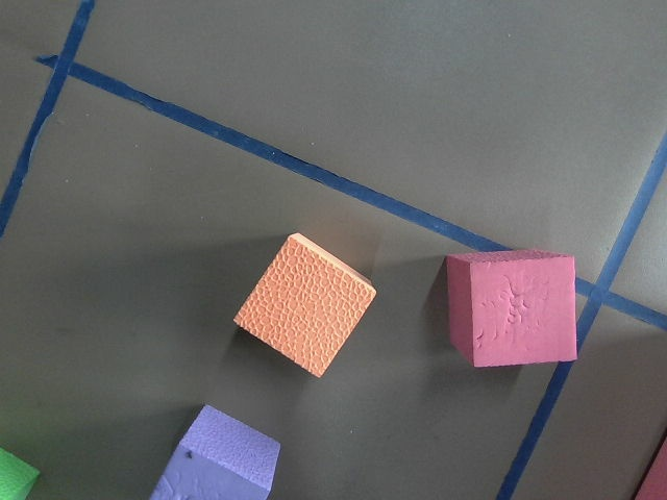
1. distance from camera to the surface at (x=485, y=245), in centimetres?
The camera is 33.1 cm from the surface at (x=485, y=245).
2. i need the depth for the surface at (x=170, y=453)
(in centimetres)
34.0 cm, roughly.
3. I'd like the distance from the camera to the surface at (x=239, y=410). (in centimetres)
Around 33.8 cm.
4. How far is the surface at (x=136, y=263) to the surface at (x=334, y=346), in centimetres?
I get 15.5 cm.
